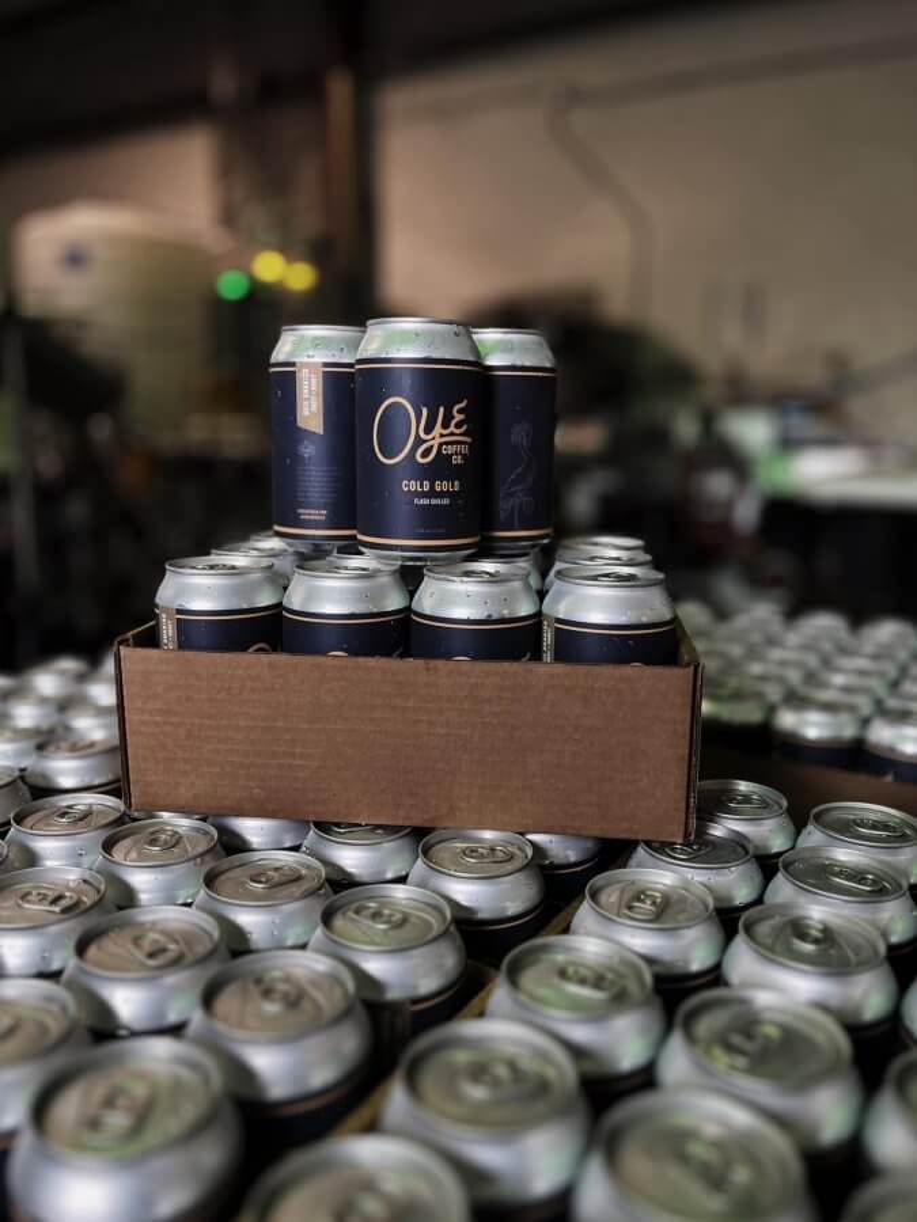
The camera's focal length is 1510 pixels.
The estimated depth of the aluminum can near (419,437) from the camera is 70.8 centimetres.
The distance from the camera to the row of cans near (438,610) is 70.3 centimetres.
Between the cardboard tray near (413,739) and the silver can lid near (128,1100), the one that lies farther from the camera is the cardboard tray.
